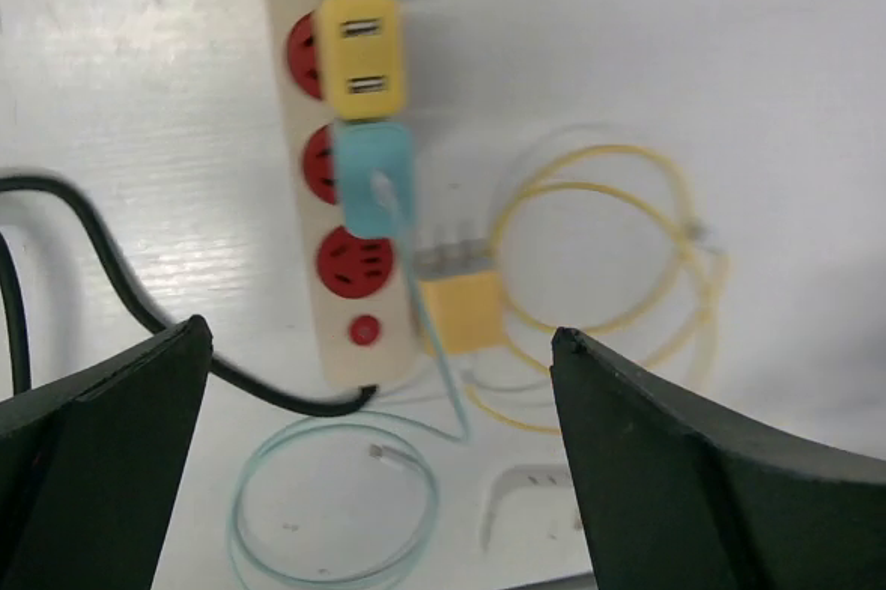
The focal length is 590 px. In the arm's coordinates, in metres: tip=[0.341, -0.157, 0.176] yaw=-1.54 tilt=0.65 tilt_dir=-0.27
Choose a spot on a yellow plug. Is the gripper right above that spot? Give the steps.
Yellow plug: at (357, 23)
Where the gripper would land: (333, 237)
Error right in the picture ≈ 0.006 m
Error up in the picture ≈ 0.083 m
Picture right, in the arm's axes = (cos(yaw), sin(yaw)) = (cos(-1.54), sin(-1.54)) = (0.031, -1.000)
Picture up, in the arm's axes = (-sin(yaw), cos(yaw)) = (1.000, 0.031)
Move = error right · picture right + error up · picture up = 0.006 · (0.031, -1.000) + 0.083 · (1.000, 0.031) = (0.083, -0.003) m
Target = tip + move = (0.341, -0.157) + (0.083, -0.003) = (0.424, -0.160) m
Distance to move = √(0.083² + (-0.003)²) = 0.083 m
Lined up (within 0.02 m)? 0.083 ≥ 0.02, so no
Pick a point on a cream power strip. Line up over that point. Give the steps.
Cream power strip: at (364, 322)
Where the gripper would land: (333, 237)
Error right in the picture ≈ 0.015 m
Error up in the picture ≈ -0.043 m
Picture right, in the arm's axes = (cos(yaw), sin(yaw)) = (cos(-1.54), sin(-1.54)) = (0.031, -1.000)
Picture up, in the arm's axes = (-sin(yaw), cos(yaw)) = (1.000, 0.031)
Move = error right · picture right + error up · picture up = 0.015 · (0.031, -1.000) + (-0.043) · (1.000, 0.031) = (-0.043, -0.016) m
Target = tip + move = (0.341, -0.157) + (-0.043, -0.016) = (0.298, -0.173) m
Distance to move = √((-0.043)² + (-0.016)²) = 0.046 m
Already lined up (within 0.02 m)? 0.046 ≥ 0.02, so no
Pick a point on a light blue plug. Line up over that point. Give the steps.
Light blue plug: at (367, 149)
Where the gripper would land: (333, 237)
Error right in the picture ≈ 0.009 m
Error up in the picture ≈ 0.041 m
Picture right, in the arm's axes = (cos(yaw), sin(yaw)) = (cos(-1.54), sin(-1.54)) = (0.031, -1.000)
Picture up, in the arm's axes = (-sin(yaw), cos(yaw)) = (1.000, 0.031)
Move = error right · picture right + error up · picture up = 0.009 · (0.031, -1.000) + 0.041 · (1.000, 0.031) = (0.041, -0.008) m
Target = tip + move = (0.341, -0.157) + (0.041, -0.008) = (0.382, -0.165) m
Distance to move = √(0.041² + (-0.008)²) = 0.042 m
Already lined up (within 0.02 m)? 0.042 ≥ 0.02, so no
